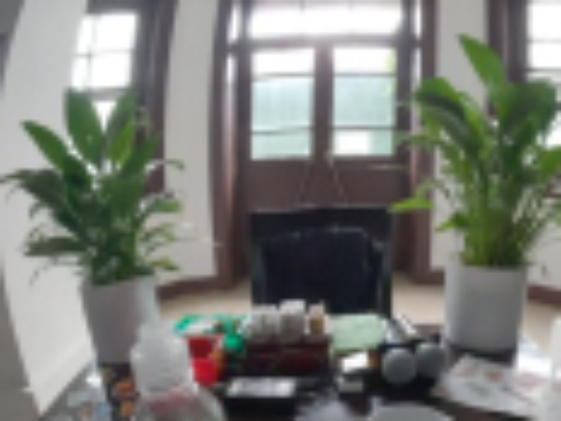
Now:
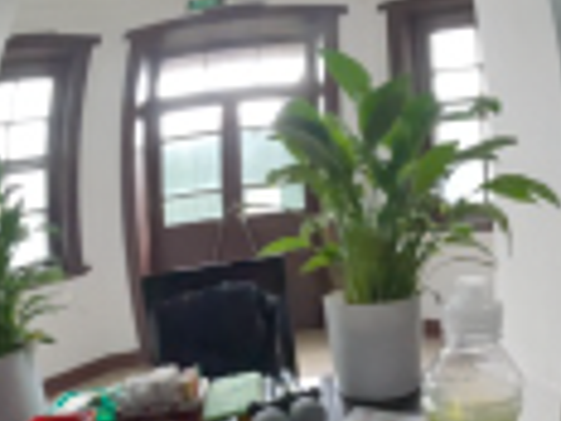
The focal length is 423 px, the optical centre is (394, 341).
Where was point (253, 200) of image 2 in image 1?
[342, 142]
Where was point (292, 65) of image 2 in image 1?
[388, 16]
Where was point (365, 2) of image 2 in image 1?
out of view
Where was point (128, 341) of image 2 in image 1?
[205, 267]
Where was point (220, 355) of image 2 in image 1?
[324, 293]
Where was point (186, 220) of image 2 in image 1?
[273, 155]
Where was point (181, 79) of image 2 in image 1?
[273, 21]
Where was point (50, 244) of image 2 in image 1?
hidden
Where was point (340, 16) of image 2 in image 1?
out of view
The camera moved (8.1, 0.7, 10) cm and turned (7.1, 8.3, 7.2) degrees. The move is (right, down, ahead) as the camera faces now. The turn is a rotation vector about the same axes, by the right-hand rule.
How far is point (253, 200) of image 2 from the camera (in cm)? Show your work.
In image 1: (342, 142)
Lens distortion: too large to triangulate
Estimated depth: about 348.1 cm
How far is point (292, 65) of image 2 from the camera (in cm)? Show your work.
In image 1: (388, 16)
Lens distortion: too large to triangulate
Estimated depth: about 317.7 cm
